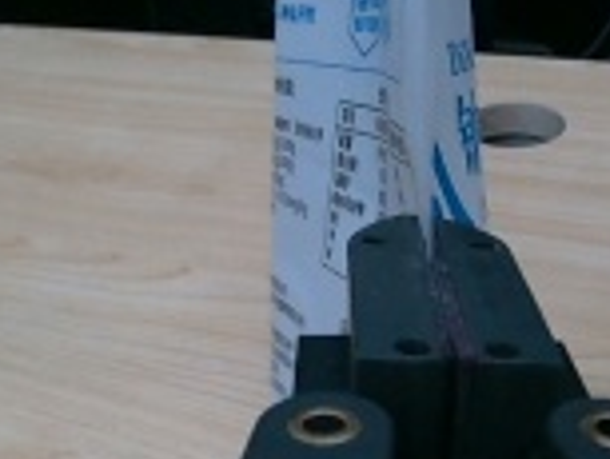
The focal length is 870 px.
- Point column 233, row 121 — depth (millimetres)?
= 447
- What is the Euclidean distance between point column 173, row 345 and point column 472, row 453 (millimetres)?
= 226
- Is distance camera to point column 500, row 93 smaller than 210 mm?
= no
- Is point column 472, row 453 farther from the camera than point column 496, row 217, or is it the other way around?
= point column 496, row 217
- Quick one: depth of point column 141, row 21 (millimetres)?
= 1621
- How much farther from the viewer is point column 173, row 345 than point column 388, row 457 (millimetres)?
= 228
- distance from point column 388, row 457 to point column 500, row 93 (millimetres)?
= 390
